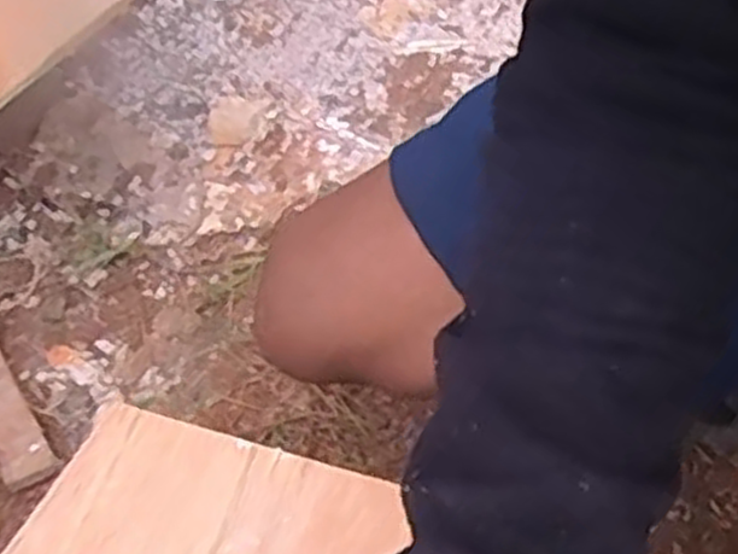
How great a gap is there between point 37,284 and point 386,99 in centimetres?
34.4

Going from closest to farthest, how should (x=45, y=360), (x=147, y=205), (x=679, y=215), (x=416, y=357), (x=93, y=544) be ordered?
(x=679, y=215) → (x=93, y=544) → (x=416, y=357) → (x=45, y=360) → (x=147, y=205)

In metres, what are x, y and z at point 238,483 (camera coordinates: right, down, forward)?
(-0.059, 0.094, 0.432)

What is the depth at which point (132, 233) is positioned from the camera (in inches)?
33.17

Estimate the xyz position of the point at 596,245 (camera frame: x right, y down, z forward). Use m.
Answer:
(0.060, -0.008, 0.244)

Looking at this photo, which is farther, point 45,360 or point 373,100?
point 373,100

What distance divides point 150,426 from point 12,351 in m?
0.36

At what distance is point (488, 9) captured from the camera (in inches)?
37.67

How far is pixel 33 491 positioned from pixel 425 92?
0.47 m

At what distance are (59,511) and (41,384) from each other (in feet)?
1.08

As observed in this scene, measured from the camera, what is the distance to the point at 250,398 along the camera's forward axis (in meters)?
0.70

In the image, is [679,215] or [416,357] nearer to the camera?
[679,215]

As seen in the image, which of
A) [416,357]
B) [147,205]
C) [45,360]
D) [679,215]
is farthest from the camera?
[147,205]

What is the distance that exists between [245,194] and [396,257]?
35.9 centimetres

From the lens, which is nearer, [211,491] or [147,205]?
[211,491]

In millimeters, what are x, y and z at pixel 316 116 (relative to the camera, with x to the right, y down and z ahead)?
(-47, -148, 882)

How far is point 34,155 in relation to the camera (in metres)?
0.90

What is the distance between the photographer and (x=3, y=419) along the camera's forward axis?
708 mm

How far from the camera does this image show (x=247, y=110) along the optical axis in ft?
2.93

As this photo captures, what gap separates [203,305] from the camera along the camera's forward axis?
2.534 feet

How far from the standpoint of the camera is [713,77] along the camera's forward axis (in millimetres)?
252

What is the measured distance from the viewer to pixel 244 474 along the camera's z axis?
17.12 inches

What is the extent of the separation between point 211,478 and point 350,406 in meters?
0.26
